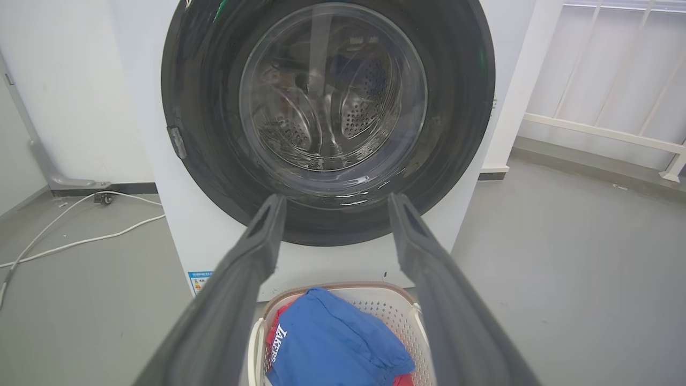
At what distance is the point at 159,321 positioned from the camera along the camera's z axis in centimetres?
61.2

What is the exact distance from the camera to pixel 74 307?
0.626 m

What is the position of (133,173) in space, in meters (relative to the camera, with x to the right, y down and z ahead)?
(-0.832, -0.051, 1.036)

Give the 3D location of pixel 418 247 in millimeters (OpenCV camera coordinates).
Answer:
(22, 17, 75)

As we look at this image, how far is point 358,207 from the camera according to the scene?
0.498 meters

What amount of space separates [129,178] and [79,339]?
668mm

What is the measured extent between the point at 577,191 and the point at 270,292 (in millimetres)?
1482

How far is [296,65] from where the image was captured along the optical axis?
1.374ft

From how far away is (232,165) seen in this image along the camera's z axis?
433 millimetres

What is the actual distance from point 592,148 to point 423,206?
67.49 inches

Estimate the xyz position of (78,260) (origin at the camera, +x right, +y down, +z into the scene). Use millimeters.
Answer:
(-793, 224, 760)

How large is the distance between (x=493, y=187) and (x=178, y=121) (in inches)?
51.72

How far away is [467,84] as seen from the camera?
400 mm

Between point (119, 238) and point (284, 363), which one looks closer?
point (284, 363)

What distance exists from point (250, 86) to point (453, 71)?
0.313m

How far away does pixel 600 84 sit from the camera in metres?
1.372

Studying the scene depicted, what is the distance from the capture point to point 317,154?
0.514 meters

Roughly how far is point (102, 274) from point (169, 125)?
0.654 meters

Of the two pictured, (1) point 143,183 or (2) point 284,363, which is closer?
(2) point 284,363

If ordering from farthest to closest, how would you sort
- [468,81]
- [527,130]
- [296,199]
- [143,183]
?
[527,130] → [143,183] → [296,199] → [468,81]

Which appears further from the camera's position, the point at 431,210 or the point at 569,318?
the point at 569,318

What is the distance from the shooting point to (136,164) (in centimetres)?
102.0

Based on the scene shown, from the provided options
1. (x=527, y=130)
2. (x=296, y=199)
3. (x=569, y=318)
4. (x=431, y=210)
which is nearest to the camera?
(x=296, y=199)
